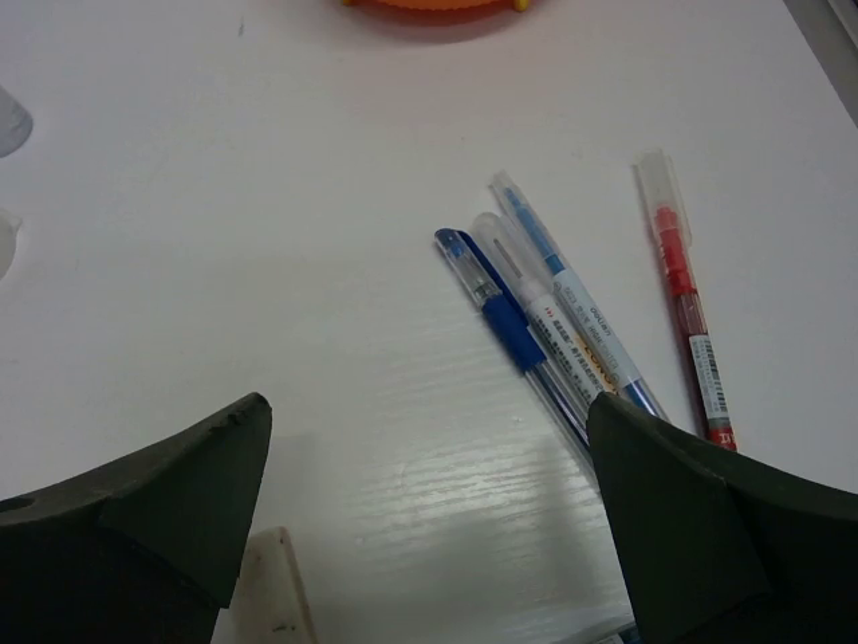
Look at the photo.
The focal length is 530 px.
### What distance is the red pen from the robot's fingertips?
Around 13.5 cm

